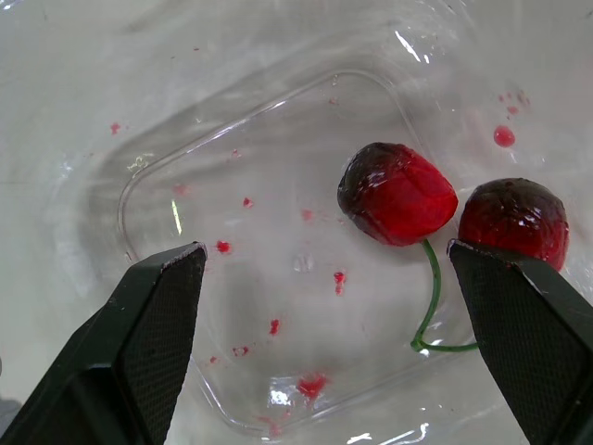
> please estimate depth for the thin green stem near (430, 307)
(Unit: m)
roughly 0.12 metres
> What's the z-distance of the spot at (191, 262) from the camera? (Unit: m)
roughly 0.09 metres
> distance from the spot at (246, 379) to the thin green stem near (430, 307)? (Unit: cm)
roughly 7 centimetres
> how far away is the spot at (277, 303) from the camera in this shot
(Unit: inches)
roughly 5 inches
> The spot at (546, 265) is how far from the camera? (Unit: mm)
roughly 75 millimetres
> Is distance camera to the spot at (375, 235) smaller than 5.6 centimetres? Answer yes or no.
no
